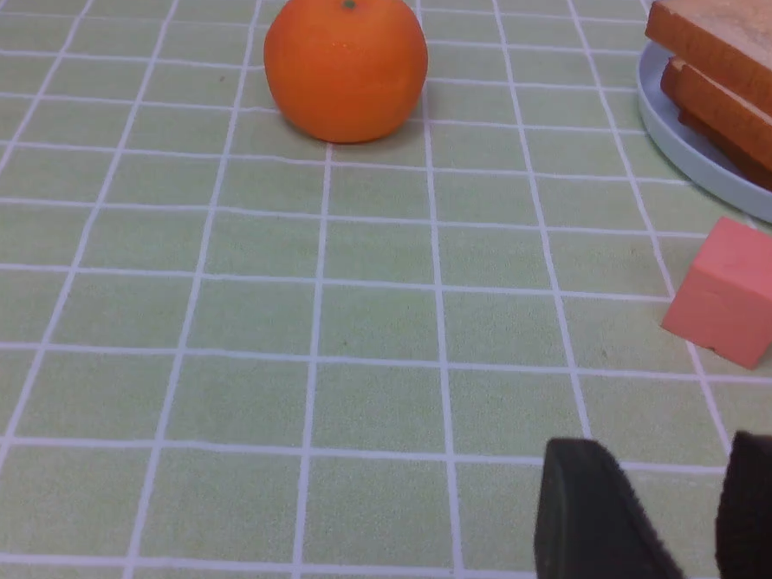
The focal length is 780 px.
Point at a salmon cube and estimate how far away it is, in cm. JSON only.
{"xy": [738, 293], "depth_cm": 27.2}
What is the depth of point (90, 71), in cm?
39.1
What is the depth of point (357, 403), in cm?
26.4
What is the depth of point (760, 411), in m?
0.274
